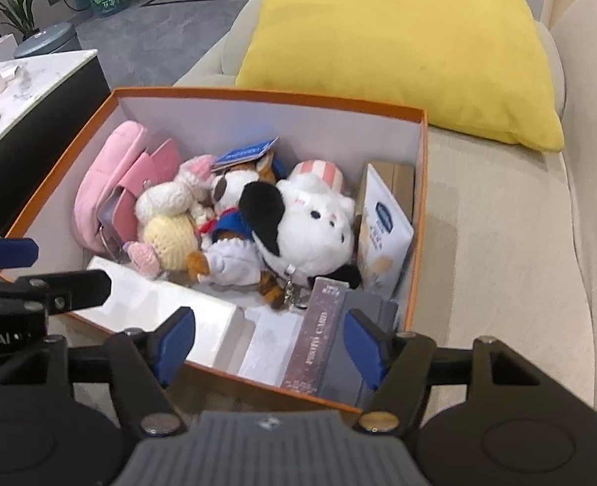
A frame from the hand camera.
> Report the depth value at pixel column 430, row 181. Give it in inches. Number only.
14.8
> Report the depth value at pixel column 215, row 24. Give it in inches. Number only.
69.7
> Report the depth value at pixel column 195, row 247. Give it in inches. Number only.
11.6
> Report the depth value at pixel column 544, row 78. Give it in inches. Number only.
14.1
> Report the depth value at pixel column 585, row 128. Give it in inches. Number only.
14.4
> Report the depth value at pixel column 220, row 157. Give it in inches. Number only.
13.6
